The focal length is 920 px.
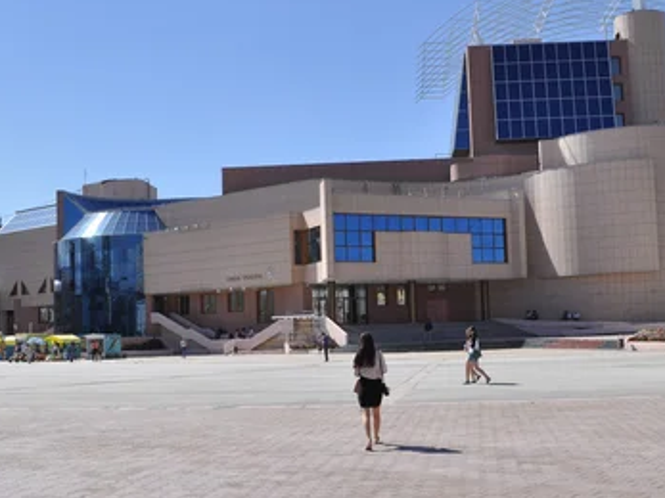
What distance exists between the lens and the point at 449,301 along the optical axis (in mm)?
68448

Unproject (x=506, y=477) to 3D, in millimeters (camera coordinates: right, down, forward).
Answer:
(1855, 2438, 9725)

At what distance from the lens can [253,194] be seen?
73284 mm

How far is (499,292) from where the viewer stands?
6922cm

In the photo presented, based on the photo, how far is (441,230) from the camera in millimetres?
63715

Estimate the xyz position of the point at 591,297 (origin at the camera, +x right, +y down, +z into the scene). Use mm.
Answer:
(18083, 3416, 63780)

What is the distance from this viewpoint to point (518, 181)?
224 feet

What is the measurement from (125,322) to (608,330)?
37.9 metres

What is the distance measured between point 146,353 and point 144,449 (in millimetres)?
56871

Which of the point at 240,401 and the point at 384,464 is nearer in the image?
the point at 384,464

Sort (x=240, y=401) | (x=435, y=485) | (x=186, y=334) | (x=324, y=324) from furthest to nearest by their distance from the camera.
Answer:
(x=186, y=334) > (x=324, y=324) > (x=240, y=401) > (x=435, y=485)

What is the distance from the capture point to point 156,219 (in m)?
79.5

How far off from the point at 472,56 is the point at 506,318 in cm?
2425

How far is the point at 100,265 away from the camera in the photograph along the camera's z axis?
76.0m

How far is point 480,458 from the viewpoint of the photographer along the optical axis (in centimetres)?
1116

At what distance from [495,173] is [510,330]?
55.5ft

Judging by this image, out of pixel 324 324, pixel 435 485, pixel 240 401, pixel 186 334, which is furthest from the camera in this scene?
pixel 186 334

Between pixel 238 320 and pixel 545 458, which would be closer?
pixel 545 458

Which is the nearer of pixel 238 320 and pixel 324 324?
pixel 324 324

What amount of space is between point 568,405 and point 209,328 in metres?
55.4

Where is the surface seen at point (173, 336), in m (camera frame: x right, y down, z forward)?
(-11.97, 6.58, 70.09)

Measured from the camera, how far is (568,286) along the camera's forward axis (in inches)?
2556

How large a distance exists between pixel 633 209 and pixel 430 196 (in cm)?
1408
